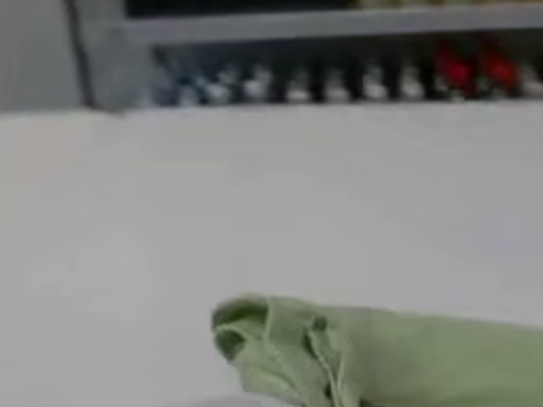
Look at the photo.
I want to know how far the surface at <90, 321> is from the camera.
34.1 cm
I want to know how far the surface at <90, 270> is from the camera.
38.4 cm
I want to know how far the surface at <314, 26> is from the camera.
127.1 cm
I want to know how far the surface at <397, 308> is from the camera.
33.7 cm
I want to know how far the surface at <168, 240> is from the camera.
40.8 cm
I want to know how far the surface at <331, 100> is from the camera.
134.1 cm
